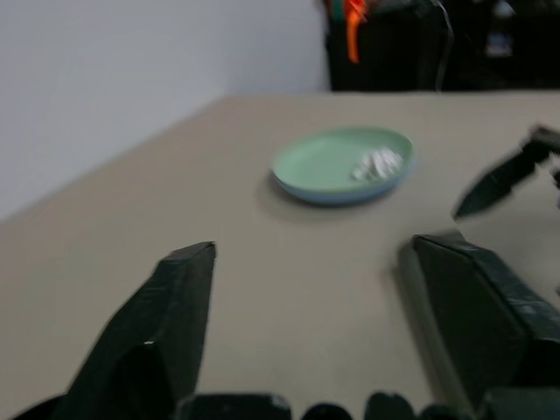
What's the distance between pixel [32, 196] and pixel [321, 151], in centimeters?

It's about 49.4 centimeters.

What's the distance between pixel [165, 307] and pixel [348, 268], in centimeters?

It's about 25.5 centimeters.

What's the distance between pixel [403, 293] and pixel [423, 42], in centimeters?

It's about 88.5 centimeters.

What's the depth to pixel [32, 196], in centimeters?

I'd say 58.3 centimeters.

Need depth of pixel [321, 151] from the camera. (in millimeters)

479 millimeters from the camera.

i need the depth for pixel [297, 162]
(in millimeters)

The depth is 463 millimeters.

